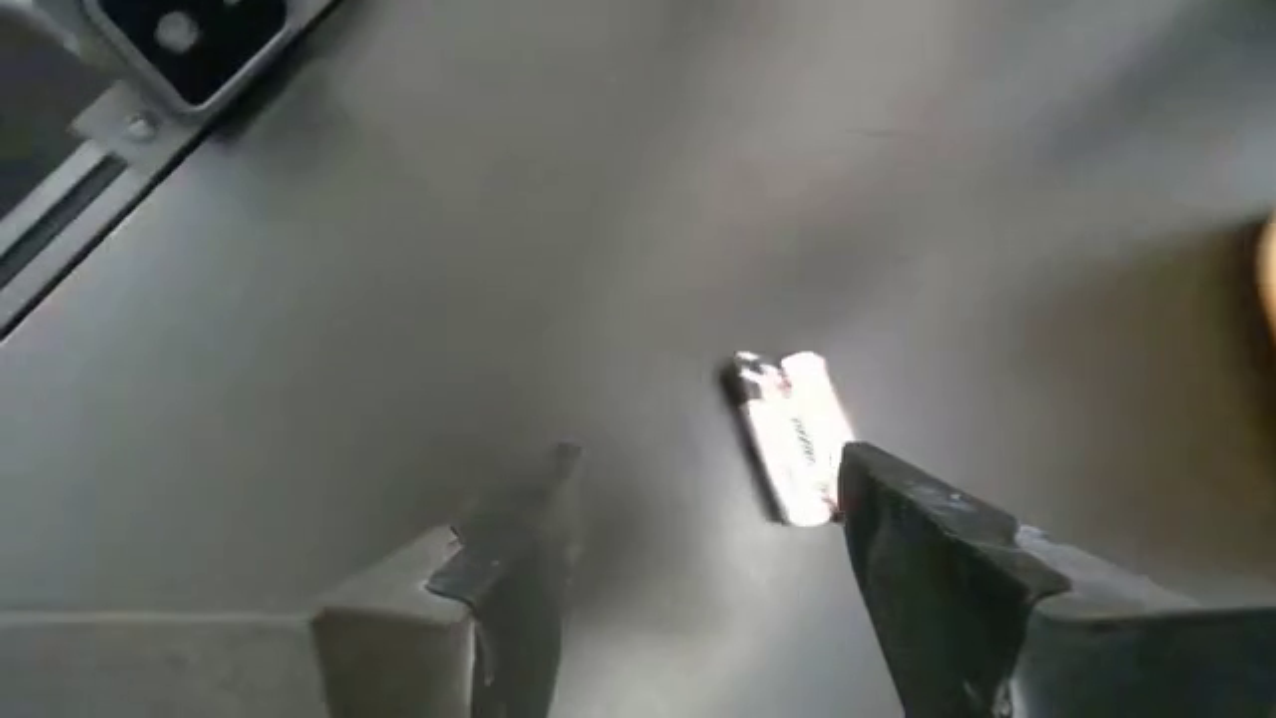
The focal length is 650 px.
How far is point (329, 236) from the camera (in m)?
0.19
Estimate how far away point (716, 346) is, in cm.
20.9
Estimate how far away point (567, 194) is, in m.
0.21
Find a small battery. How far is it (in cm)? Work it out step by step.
Position in the image: (782, 389)
Edge pixels: (774, 362), (830, 520)
Apparent size = √((830 - 774)² + (520 - 362)²) = 168 px
Real size ≈ 5.1 cm
Depth = focal length · real size / apparent size = 650 · 5.1 / 168 = 19.7 cm
